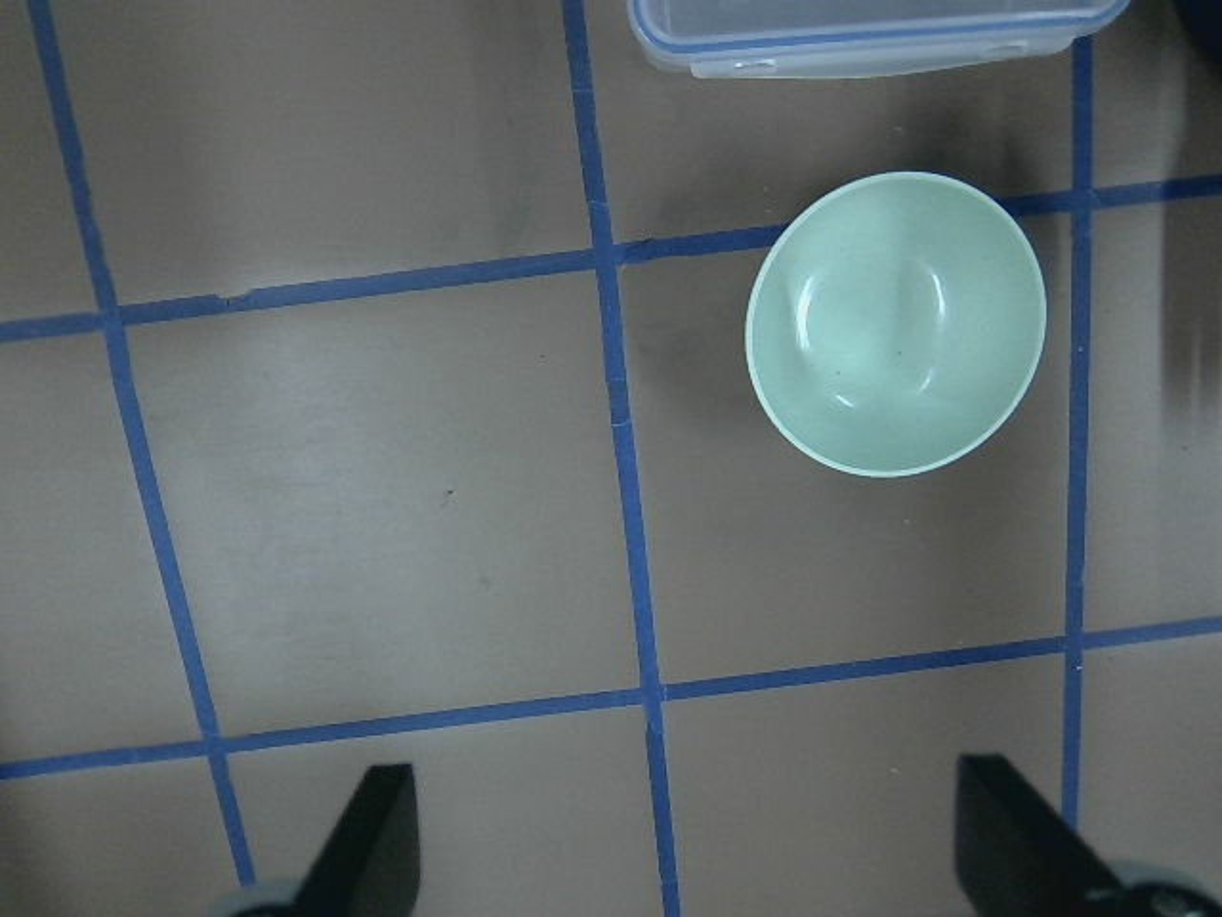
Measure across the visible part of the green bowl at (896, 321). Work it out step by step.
True span ≈ 13.5 cm
Edges: (895, 172), (895, 476)
Span in pixels = 476 - 172 = 304 px
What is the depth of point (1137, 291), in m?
0.45
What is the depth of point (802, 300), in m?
0.44
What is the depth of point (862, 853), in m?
0.52
